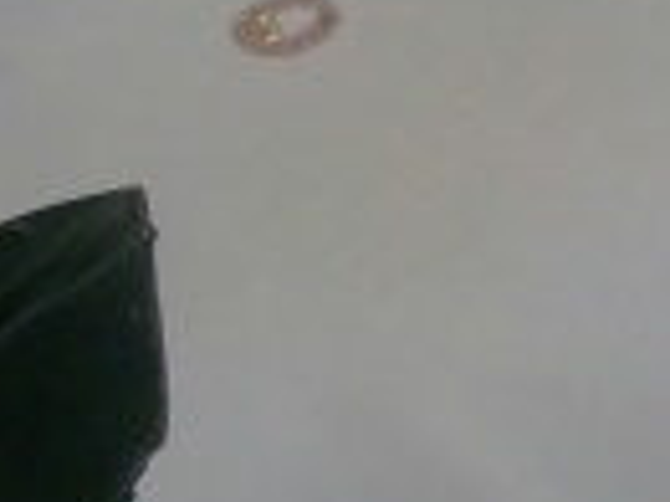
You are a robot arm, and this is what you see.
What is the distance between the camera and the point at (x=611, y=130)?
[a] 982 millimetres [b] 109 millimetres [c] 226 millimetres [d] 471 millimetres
[c] 226 millimetres
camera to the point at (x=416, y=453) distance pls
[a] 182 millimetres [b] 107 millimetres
[a] 182 millimetres
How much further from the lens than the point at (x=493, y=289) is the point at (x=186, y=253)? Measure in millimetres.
33 millimetres
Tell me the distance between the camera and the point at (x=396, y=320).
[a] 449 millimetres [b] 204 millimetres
[b] 204 millimetres
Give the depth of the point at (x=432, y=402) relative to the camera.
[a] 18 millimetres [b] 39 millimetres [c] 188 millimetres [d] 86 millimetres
[c] 188 millimetres
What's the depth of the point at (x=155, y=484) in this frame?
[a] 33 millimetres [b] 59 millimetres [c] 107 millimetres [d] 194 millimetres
[d] 194 millimetres
